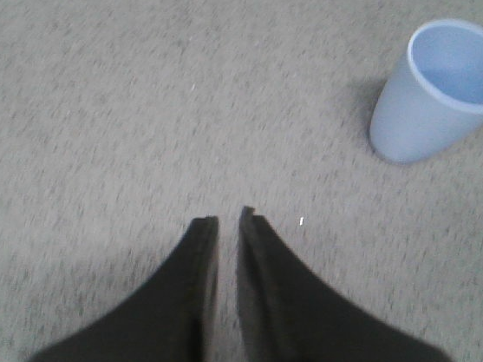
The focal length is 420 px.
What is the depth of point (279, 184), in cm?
35.8
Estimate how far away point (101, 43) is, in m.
0.41
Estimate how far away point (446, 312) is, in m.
0.32
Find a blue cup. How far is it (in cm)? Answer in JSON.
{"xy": [465, 62], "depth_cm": 33.6}
